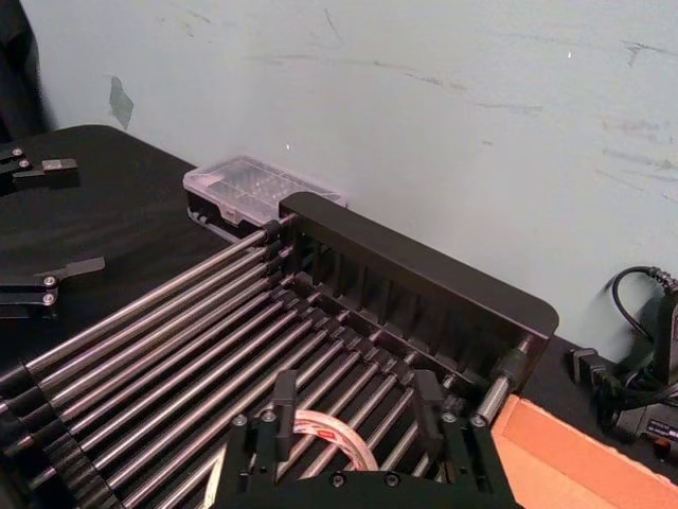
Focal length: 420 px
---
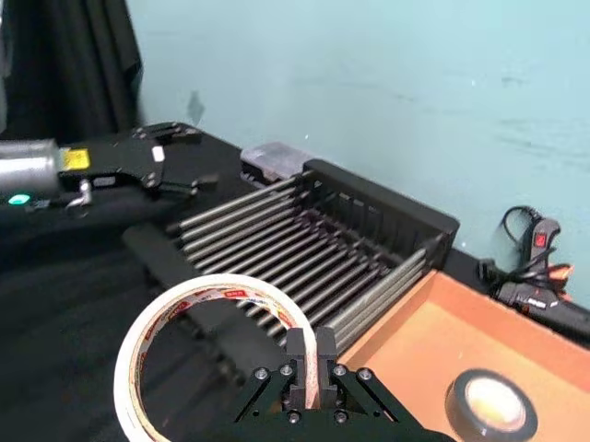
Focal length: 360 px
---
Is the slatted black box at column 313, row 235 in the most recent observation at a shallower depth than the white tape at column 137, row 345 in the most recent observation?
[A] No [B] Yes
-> A
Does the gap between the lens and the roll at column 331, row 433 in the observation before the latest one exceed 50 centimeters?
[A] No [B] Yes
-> A
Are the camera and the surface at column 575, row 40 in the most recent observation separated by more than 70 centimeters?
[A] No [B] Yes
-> A
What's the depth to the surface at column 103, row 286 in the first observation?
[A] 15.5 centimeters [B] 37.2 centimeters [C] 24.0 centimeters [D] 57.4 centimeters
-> B
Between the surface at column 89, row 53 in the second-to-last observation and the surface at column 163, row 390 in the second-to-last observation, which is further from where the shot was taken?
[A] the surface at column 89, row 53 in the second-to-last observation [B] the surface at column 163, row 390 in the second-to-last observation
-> A
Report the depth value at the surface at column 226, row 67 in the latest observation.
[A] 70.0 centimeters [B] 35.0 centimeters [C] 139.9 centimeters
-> A
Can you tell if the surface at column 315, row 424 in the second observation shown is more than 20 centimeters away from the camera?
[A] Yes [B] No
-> B
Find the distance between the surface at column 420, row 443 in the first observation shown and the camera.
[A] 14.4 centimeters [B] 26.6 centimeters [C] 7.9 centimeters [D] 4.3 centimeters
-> B
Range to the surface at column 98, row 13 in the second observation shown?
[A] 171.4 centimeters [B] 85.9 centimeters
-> B
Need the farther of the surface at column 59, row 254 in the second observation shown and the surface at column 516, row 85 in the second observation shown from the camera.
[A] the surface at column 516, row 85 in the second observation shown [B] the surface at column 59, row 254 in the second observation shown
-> B
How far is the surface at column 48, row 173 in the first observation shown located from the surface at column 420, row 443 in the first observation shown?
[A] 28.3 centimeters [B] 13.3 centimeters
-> A
